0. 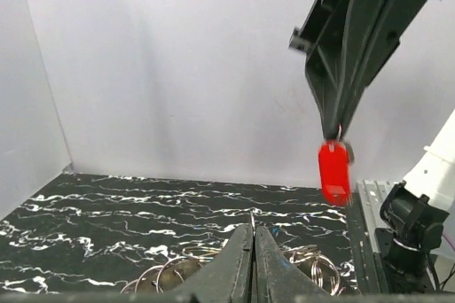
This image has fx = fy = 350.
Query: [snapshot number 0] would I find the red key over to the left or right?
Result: right
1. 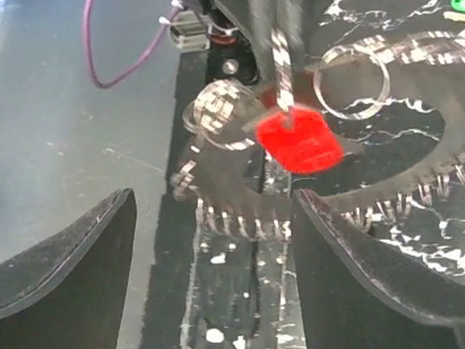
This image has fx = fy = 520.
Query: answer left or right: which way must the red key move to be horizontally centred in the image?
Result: left
